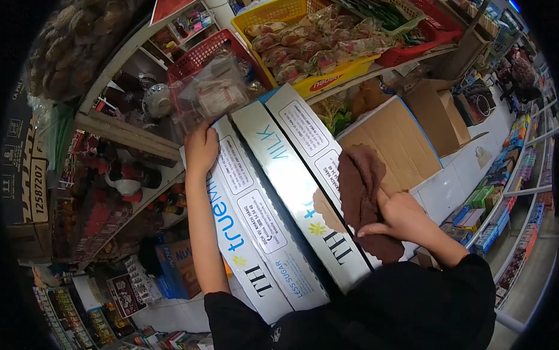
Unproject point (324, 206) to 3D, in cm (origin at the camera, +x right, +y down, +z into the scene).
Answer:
(7.3, 5.1, 29.3)

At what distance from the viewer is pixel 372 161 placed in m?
0.271

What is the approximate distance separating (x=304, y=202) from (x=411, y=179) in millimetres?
438

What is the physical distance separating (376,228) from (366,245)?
0.040 metres

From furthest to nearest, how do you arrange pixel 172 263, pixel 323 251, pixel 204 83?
pixel 172 263 > pixel 204 83 > pixel 323 251

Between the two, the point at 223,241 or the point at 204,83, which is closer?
the point at 223,241

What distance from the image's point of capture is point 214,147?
310 millimetres

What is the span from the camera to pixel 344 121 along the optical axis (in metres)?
0.676

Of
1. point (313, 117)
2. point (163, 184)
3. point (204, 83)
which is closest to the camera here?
point (313, 117)

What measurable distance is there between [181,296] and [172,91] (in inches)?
33.29

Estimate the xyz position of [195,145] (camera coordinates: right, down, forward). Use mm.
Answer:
(-146, -51, 295)

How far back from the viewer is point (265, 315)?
27.1 cm

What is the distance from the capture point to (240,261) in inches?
11.60

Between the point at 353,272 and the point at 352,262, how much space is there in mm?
20

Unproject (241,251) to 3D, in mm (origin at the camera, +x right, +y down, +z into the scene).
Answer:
(-66, 132, 298)

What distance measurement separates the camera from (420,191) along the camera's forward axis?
1141 millimetres

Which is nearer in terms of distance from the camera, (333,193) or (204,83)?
(333,193)

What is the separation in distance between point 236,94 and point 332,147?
0.257 m

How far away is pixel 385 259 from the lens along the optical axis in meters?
0.262

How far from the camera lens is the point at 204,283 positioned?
0.891 ft

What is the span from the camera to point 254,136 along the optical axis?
32.5 cm

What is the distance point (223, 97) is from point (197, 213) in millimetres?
265

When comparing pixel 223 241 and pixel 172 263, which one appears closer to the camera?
pixel 223 241
